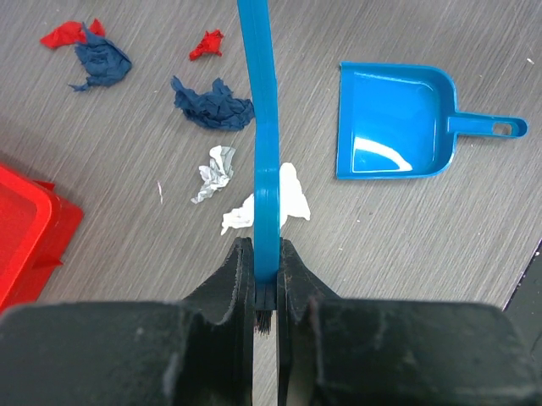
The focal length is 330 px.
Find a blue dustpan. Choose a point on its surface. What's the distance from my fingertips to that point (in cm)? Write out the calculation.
Where the fingertips would meet: pixel (264, 245), depth ≈ 14.9 cm
Blue dustpan: pixel (401, 122), depth ≈ 35.0 cm
Forward = object depth - fingertip depth = 35.0 - 14.9 = 20.1 cm
Right of the fingertips ≈ 14.1 cm
Down from the fingertips ≈ -10.6 cm
Total distance = √(forward² + right² + down²) = √(20.1² + 14.1² + (-10.6)²) = 26.7 cm
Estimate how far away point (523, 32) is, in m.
0.353
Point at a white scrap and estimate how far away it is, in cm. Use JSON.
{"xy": [294, 205], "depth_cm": 33.3}
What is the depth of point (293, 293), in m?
0.084
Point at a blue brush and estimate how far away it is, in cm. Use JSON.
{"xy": [266, 188], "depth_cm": 10.3}
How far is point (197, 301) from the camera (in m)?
0.078
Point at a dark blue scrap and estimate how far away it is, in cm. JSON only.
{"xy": [215, 110], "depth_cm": 33.3}
